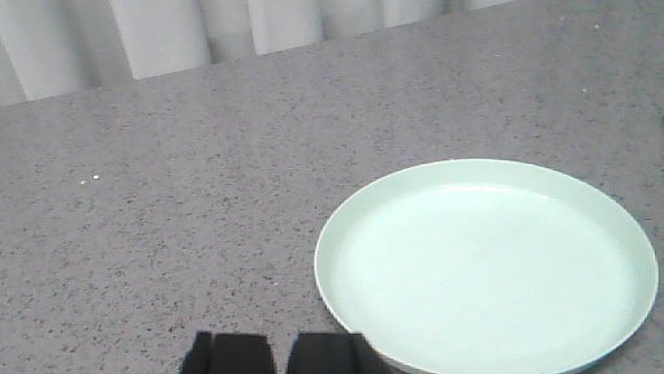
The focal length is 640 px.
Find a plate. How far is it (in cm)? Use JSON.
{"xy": [487, 274], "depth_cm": 37.3}
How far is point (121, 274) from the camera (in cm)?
43.2
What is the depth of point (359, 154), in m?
0.50
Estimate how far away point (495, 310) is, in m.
0.35
